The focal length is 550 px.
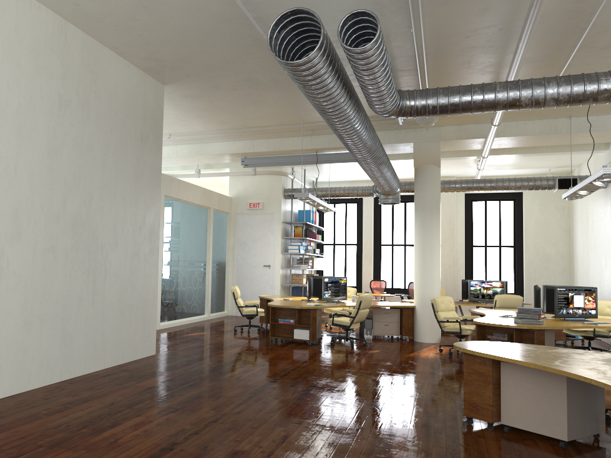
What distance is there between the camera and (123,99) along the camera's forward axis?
770 centimetres

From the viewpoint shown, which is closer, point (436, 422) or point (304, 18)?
point (304, 18)

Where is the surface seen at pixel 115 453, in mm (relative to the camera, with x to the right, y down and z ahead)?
(-1445, 1731, 4064)

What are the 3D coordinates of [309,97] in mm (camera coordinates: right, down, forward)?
(31, -1464, 6272)

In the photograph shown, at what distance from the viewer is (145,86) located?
8328mm

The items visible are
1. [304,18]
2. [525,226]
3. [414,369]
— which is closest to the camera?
[304,18]

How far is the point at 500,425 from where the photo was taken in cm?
585

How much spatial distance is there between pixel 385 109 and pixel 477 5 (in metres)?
1.44

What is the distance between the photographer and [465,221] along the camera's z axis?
61.6ft

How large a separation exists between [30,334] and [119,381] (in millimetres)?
1303

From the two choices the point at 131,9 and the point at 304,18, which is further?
the point at 131,9

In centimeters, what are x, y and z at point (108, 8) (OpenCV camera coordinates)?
(-228, -259, 616)

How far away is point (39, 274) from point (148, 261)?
2.60 meters

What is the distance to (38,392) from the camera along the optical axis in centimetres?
567

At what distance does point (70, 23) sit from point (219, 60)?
87.8 inches

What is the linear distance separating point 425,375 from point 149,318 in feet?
13.6

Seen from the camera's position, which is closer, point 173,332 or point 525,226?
point 173,332

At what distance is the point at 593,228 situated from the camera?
15.2 m

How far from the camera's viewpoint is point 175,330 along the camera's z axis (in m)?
11.9

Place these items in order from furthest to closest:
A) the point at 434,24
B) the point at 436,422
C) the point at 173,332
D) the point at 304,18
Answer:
the point at 173,332 > the point at 434,24 > the point at 436,422 > the point at 304,18

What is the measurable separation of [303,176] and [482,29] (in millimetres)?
11268

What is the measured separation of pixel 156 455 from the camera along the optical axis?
411 centimetres

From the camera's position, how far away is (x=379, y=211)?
19.5 meters
